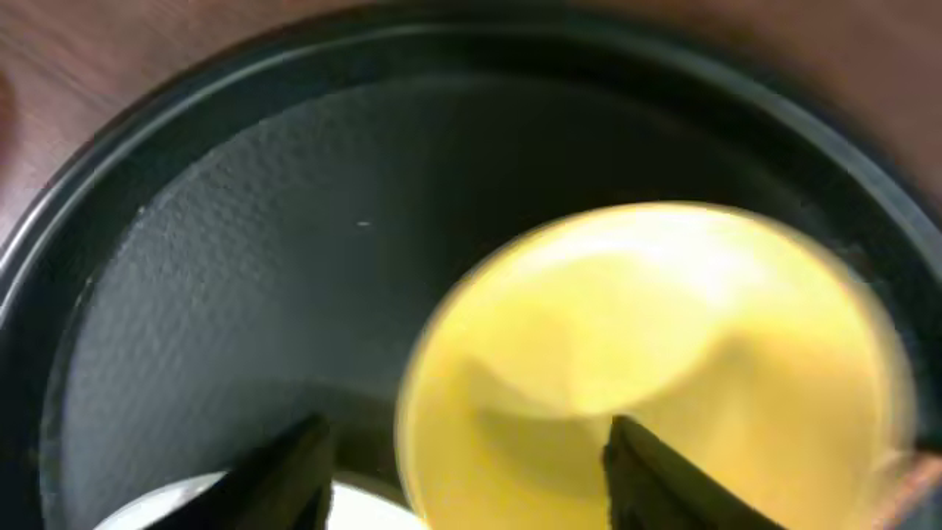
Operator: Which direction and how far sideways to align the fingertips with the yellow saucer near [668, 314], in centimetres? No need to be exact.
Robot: 7 cm right.
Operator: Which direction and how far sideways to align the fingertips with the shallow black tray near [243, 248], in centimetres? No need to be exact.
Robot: 8 cm left.
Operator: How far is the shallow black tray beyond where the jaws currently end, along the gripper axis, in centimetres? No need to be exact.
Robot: 8 cm.
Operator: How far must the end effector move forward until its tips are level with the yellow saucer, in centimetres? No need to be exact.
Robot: 7 cm.
